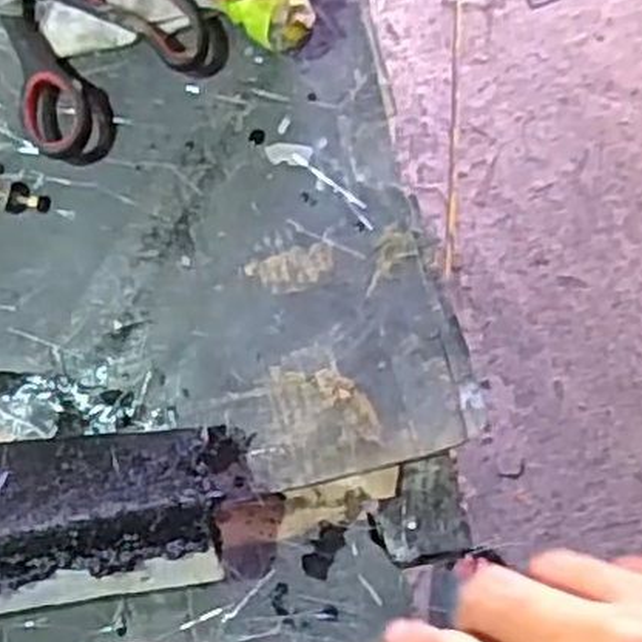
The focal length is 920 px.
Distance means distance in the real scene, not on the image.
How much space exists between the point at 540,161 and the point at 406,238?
3.070ft

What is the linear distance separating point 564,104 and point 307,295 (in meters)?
1.002

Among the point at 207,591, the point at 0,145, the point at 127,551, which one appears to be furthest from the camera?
the point at 0,145

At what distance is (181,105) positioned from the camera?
1.783 ft

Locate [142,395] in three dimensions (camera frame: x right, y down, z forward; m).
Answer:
(-0.100, 0.043, 0.518)

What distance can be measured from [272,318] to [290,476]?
87 mm

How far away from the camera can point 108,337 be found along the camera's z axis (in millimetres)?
529

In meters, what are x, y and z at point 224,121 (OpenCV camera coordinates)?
(-0.054, -0.108, 0.537)

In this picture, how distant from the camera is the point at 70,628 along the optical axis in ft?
1.678

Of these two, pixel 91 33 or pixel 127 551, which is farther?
pixel 91 33

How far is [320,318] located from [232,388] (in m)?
0.062

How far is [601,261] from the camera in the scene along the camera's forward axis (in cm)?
134.3

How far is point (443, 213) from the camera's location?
1366 millimetres

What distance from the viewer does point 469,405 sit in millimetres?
496

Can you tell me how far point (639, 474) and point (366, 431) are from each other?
915 mm

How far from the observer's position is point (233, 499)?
50.4 cm

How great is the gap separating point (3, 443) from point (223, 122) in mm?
219

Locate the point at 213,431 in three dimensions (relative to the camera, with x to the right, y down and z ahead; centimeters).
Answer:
(-6.0, 6.2, 50.7)

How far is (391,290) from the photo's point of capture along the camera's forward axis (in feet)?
1.649

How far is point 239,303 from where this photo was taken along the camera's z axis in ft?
1.700

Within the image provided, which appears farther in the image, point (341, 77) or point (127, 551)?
point (341, 77)

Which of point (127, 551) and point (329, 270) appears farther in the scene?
point (329, 270)

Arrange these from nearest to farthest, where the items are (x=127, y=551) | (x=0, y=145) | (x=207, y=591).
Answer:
(x=127, y=551) → (x=207, y=591) → (x=0, y=145)
